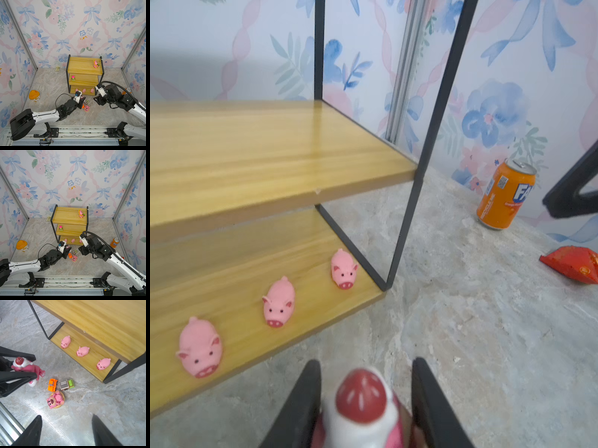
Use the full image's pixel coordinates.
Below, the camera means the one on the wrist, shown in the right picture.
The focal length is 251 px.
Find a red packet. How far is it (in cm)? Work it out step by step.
Position in the image: (577, 264)
Edge pixels: (568, 277), (585, 248)
Apparent size = √((585 − 568)² + (277 − 248)²) = 34 px
Actual size ≈ 5.9 cm
Distance from the camera = focal length × actual size / apparent size = 251 × 5.9 / 34 = 43.6 cm
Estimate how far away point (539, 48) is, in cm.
49.5
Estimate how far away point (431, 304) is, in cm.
33.9
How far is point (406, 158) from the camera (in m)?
0.24
